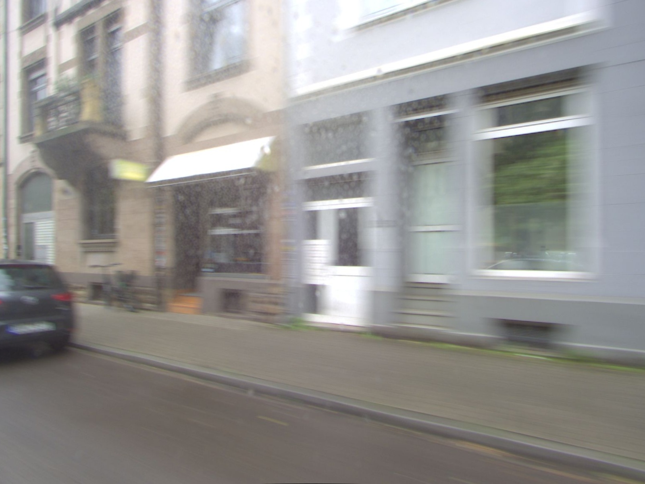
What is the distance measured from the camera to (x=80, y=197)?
425 inches

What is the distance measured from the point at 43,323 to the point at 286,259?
3993 millimetres

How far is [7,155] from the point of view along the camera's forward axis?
534 inches

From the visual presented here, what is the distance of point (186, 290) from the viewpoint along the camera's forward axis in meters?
9.53

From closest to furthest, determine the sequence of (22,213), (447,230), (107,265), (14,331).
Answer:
(14,331) < (447,230) < (107,265) < (22,213)

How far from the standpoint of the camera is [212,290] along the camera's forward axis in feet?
27.6

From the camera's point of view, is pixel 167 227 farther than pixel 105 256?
No

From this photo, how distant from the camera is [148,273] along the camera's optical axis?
30.2 feet

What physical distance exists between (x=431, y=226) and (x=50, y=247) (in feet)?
38.9

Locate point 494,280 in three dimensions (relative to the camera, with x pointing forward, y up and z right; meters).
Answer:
(5.70, -0.53, 2.44)

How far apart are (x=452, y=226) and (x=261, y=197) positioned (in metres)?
7.41

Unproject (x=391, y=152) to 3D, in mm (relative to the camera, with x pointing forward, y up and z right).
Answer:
(6552, 1408, 1121)

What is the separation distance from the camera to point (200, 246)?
9.91 m

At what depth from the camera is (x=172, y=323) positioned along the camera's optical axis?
780cm

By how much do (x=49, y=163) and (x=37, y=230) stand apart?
380 cm

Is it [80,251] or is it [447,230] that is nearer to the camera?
[447,230]

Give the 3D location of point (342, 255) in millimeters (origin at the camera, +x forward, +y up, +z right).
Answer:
(7186, -237, 351)

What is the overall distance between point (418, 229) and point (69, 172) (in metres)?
9.47

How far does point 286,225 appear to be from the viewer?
7.57 meters

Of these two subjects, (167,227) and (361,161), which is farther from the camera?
(167,227)

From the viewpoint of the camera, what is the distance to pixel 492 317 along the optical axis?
18.5 feet

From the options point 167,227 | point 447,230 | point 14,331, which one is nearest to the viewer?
point 14,331

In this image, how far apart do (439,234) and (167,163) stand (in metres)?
6.13
